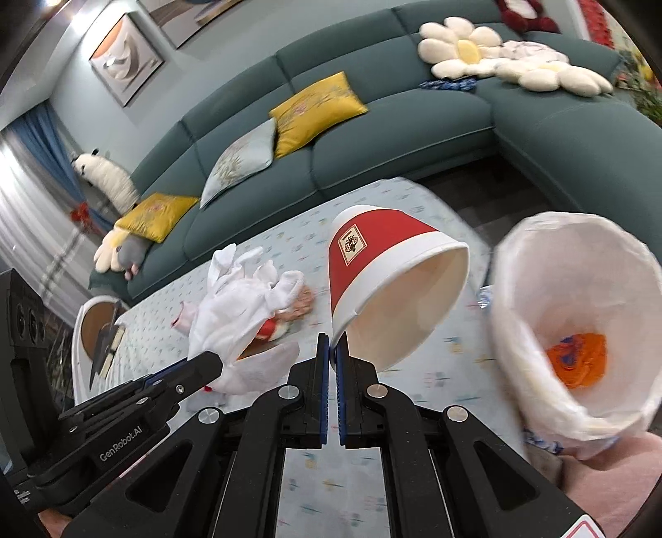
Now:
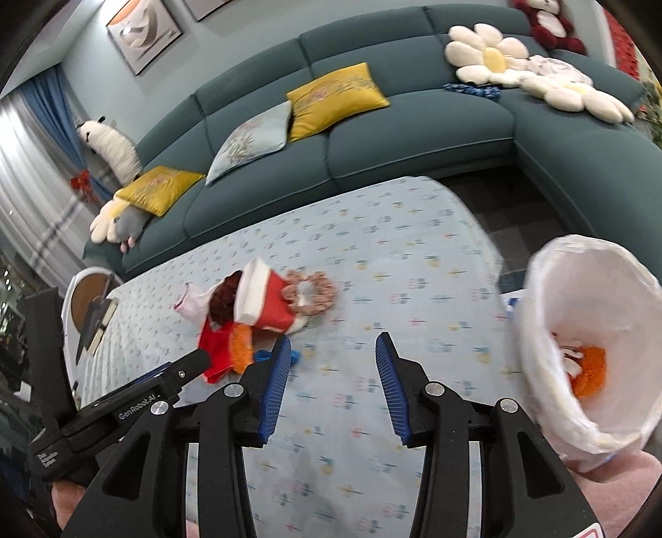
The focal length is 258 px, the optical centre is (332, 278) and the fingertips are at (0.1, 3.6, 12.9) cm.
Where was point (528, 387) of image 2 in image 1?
[503, 373]
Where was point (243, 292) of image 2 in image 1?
[227, 305]
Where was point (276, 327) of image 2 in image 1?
[259, 334]
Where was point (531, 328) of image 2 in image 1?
[500, 313]
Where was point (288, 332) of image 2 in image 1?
[272, 338]
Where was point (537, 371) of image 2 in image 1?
[509, 357]
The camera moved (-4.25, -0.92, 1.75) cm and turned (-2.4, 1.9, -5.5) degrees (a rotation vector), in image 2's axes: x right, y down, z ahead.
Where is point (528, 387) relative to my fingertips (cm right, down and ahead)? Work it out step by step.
Match in image 1: (503, 373)
Lens distortion: too large to triangulate
Depth ≈ 17.3 cm
Right of the camera ≈ 18.5 cm
Down from the camera ≈ 10.2 cm
Offset = (right, down, depth) - fingertips = (18.5, 10.2, 17.3) - (0.1, 3.6, 12.9) = (18.4, 6.6, 4.4) cm
Between the fingers? no
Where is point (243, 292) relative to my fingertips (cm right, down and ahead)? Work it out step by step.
Match in image 1: (227, 305)
Lens distortion: too large to triangulate
Depth ≈ 29.0 cm
Right of the camera ≈ -10.6 cm
Down from the camera ≈ 1.6 cm
Offset = (right, down, depth) - fingertips = (-10.6, 1.6, 29.0) - (0.1, 3.6, 12.9) = (-10.7, -2.0, 16.1) cm
Between the fingers? no
